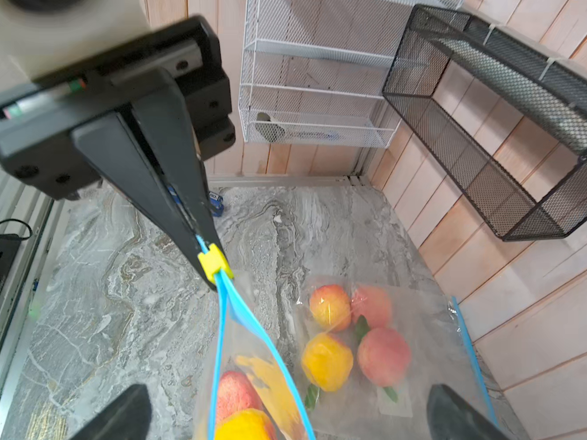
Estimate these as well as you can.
Operator: Tell me the along-axis distance from the gripper's tips to the pink-red peach at (384,356).
Robot: Around 25.3cm to go.
Operator: The pink-red peach at (384,356) sideways from the fingers: how far?
Robot: Around 13.3cm to the right.
